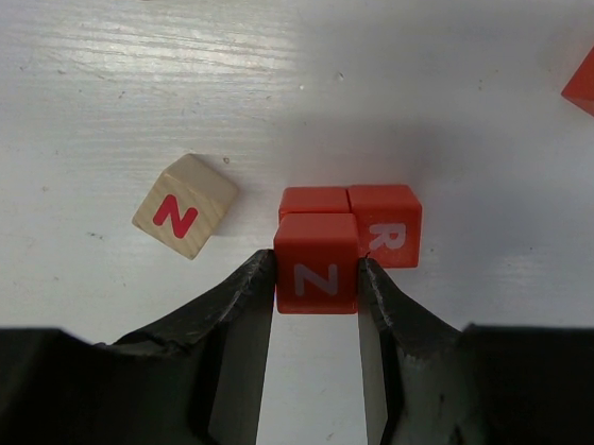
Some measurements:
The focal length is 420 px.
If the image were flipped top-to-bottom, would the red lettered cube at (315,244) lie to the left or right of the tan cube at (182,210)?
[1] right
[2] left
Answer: [1] right
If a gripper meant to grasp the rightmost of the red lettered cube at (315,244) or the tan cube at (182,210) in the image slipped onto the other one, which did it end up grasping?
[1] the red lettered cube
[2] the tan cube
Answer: [2] the tan cube
